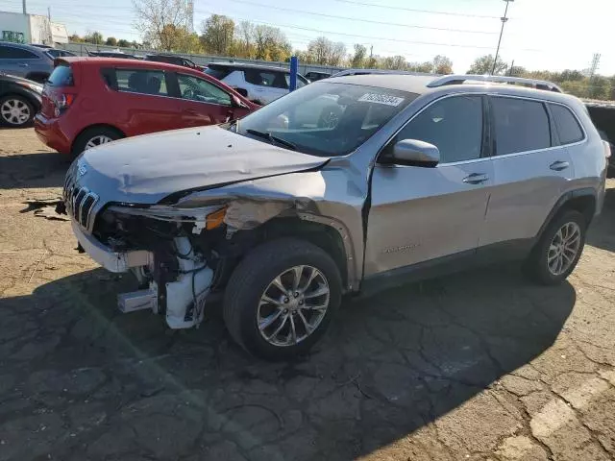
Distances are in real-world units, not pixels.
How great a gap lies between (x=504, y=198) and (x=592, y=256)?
280 centimetres

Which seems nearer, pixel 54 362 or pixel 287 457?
pixel 287 457

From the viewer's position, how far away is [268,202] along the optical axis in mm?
2859

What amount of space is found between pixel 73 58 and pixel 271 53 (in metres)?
60.5

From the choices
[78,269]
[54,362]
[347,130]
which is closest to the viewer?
[54,362]

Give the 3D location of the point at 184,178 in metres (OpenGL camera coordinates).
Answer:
(-0.71, 0.30, -2.86)

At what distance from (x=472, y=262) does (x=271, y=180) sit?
199cm

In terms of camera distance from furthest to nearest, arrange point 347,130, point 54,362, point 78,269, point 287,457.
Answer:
point 78,269 > point 347,130 > point 54,362 > point 287,457

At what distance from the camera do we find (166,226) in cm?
293

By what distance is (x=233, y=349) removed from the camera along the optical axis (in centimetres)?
332

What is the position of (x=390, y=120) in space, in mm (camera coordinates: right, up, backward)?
(571, 756, -3430)

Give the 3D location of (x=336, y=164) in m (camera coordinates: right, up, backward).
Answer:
(0.19, 0.42, -3.20)

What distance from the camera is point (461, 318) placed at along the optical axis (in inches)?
161

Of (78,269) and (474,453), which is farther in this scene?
(78,269)

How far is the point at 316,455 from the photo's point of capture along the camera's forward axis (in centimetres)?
251

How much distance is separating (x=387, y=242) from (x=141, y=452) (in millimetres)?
1952

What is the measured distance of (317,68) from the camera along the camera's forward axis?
39.0m

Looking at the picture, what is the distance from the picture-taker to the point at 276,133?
151 inches

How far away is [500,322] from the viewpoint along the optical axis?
4098mm

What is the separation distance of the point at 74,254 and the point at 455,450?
357 centimetres

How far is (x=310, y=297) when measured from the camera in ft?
10.5

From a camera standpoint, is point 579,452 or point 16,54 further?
point 16,54

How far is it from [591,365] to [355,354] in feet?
5.65
